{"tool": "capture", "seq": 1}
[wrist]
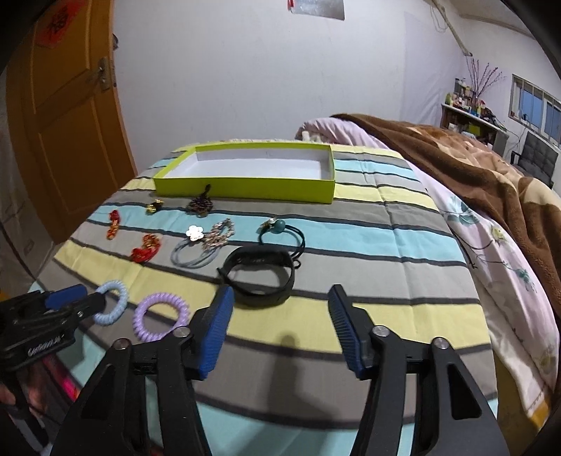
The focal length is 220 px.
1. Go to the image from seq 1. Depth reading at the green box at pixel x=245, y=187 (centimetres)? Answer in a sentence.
The camera's distance to the green box at pixel x=245, y=187 comes out to 27.7 cm.
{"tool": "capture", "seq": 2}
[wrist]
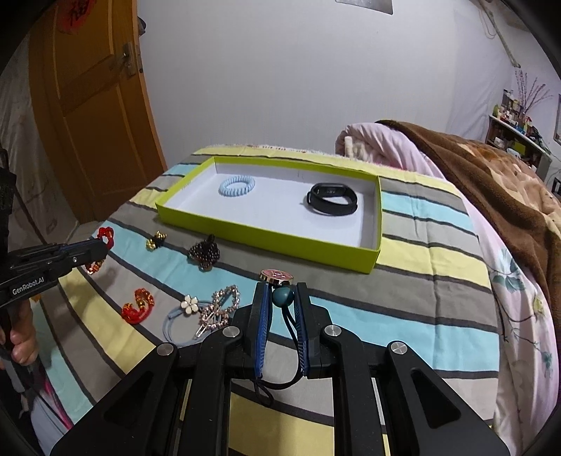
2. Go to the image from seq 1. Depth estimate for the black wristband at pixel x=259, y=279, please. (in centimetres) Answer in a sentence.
The black wristband at pixel x=259, y=279 lies at roughly 18.9 cm from the camera.
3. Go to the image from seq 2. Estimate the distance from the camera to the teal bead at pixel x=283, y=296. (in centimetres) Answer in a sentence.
The range from the camera to the teal bead at pixel x=283, y=296 is 11.6 cm.
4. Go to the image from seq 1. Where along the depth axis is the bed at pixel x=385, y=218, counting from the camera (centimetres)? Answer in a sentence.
The bed at pixel x=385, y=218 sits 24.5 cm from the camera.
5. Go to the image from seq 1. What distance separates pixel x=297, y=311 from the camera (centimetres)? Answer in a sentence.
In camera coordinates, pixel x=297, y=311 has a depth of 16.3 cm.
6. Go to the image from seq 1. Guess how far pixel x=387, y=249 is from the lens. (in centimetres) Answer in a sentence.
Along the camera's viewing axis, pixel x=387, y=249 is 20.7 cm out.
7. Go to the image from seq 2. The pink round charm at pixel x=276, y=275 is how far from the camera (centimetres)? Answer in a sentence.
The camera is separated from the pink round charm at pixel x=276, y=275 by 12.8 cm.
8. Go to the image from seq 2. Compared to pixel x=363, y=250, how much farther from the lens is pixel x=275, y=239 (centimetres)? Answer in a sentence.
Relative to the camera, pixel x=275, y=239 is deeper than pixel x=363, y=250 by 2.9 cm.
